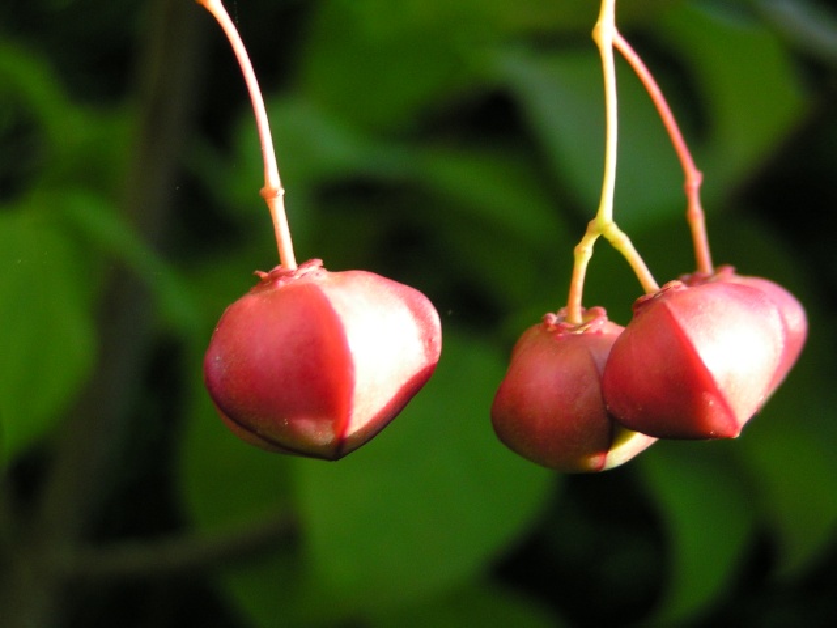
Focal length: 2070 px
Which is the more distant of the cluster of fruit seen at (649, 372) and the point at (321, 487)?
The point at (321, 487)
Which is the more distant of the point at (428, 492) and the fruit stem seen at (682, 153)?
The point at (428, 492)
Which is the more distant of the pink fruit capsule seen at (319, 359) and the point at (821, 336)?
The point at (821, 336)
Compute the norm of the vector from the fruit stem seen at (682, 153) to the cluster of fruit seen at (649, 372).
Approx. 0.022 m
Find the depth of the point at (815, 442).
Approx. 0.183 m
